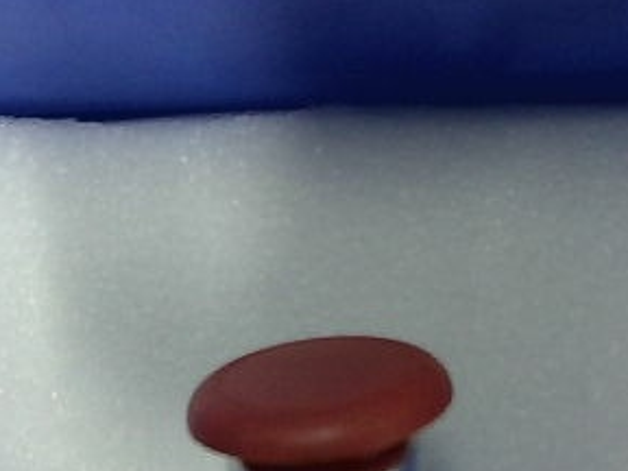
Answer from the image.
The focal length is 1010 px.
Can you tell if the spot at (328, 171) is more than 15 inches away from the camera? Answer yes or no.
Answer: No.
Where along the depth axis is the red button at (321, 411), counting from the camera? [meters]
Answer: 0.148 meters.
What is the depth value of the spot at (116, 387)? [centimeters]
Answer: 18.9 centimeters.
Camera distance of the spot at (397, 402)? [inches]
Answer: 5.9 inches.
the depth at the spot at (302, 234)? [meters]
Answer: 0.184 meters.
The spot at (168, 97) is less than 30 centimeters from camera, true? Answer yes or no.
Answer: Yes.
